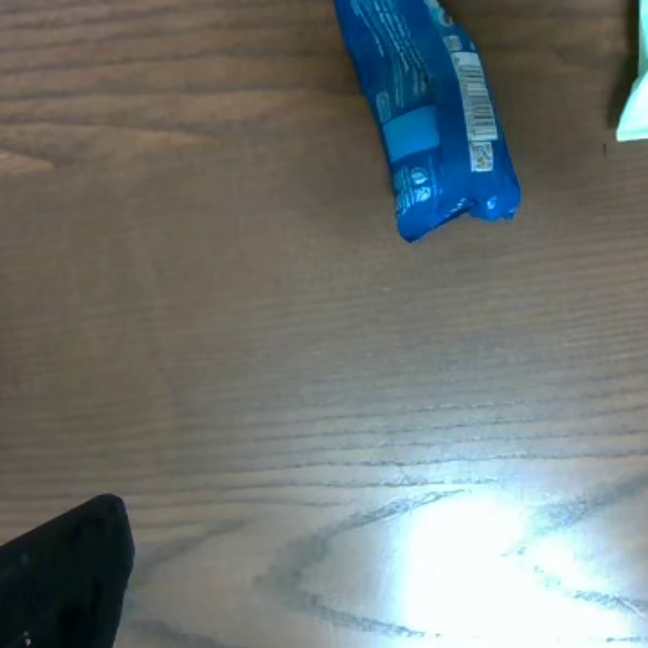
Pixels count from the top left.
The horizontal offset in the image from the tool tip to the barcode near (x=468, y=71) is 1 in to the right.
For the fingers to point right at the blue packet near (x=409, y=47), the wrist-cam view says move up.
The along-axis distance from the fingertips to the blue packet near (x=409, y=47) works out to 7 in.
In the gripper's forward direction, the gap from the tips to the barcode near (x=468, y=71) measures 7 in.
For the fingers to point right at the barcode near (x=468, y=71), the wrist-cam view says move up.
